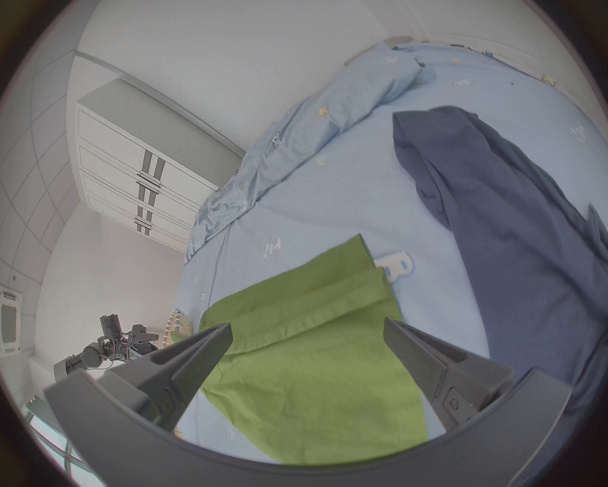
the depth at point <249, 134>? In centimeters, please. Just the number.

125.6

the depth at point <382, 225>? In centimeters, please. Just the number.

19.1

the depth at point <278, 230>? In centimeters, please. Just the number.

34.8

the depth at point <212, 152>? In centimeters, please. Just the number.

118.4

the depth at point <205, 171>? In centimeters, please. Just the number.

108.7

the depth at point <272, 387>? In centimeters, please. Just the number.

17.9

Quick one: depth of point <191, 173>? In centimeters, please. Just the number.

101.9

